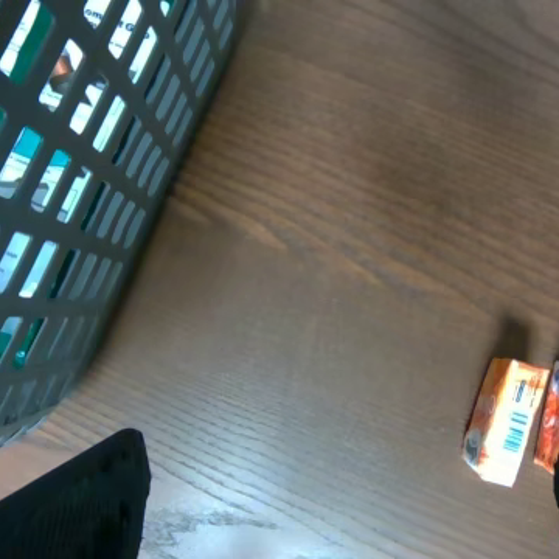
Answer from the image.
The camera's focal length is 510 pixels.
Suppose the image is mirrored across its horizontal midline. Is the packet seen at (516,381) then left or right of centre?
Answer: right
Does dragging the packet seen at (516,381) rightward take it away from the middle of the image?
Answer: yes
